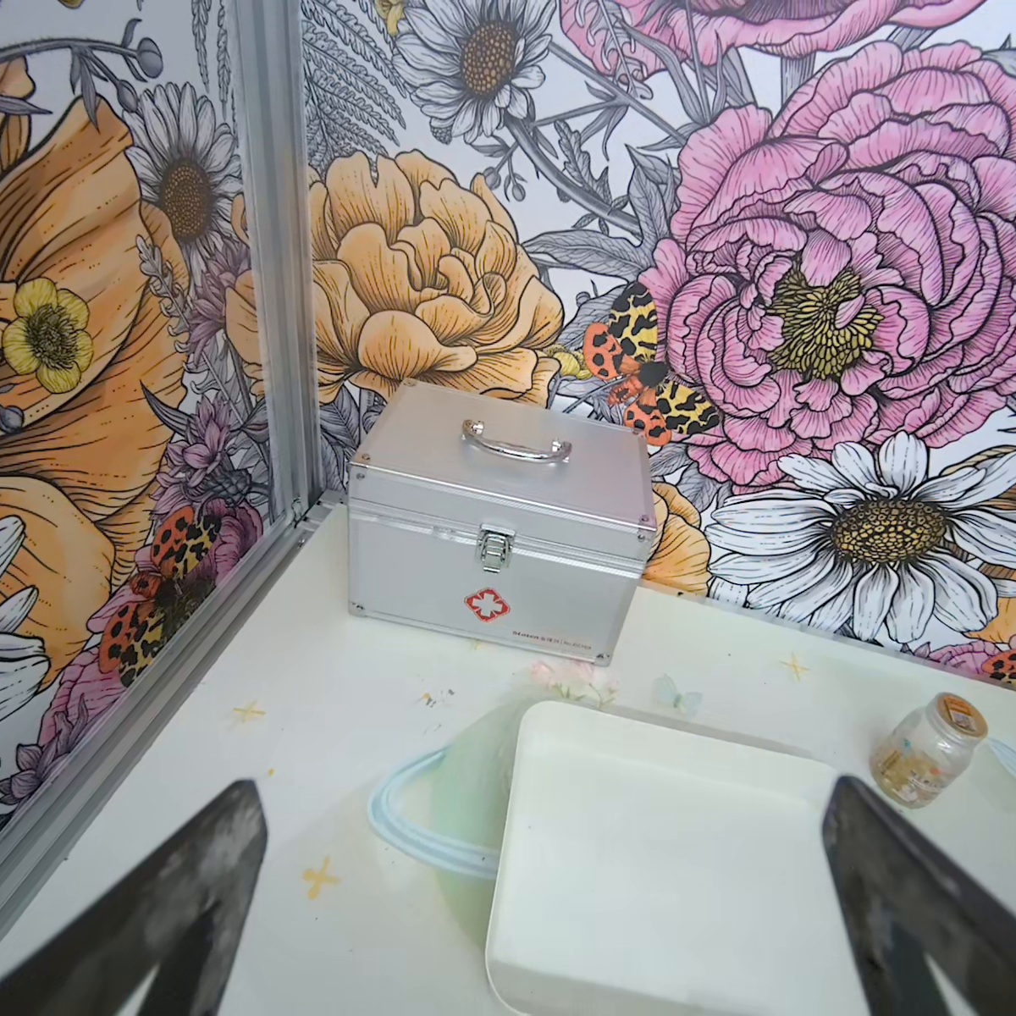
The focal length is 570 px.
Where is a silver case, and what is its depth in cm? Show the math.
Pixel: (436, 495)
Edge pixels: (349, 490), (649, 551)
Size in pixels = sqrt((649 - 349)^2 + (551 - 490)^2) = 306 px
Real size ≈ 24.9 cm
Depth = focal length * real size / size in pixels = 570 * 24.9 / 306 = 46.4 cm
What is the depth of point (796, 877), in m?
0.428
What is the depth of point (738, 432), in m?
0.567
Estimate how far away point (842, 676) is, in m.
0.595
